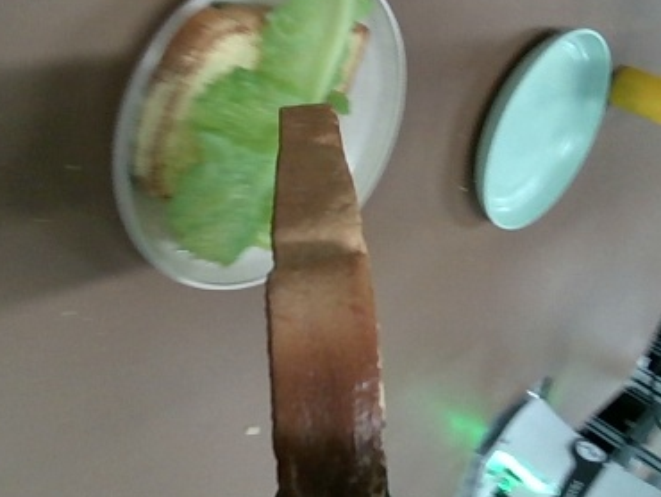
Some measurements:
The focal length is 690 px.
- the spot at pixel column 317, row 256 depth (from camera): 14.2cm
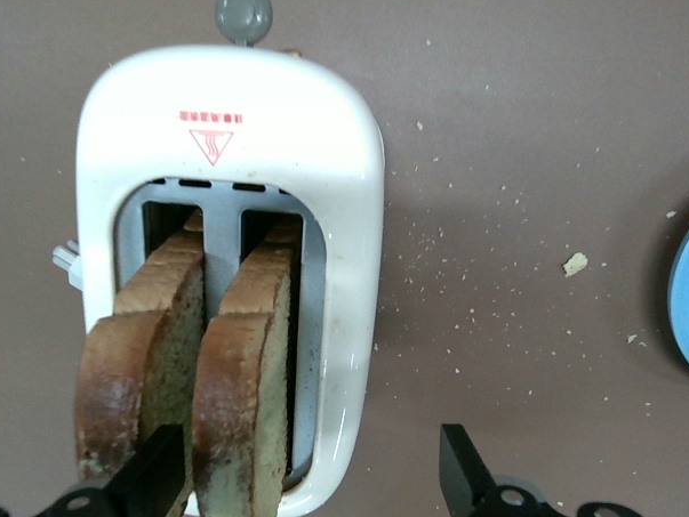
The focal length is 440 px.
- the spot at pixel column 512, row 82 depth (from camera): 30.9cm
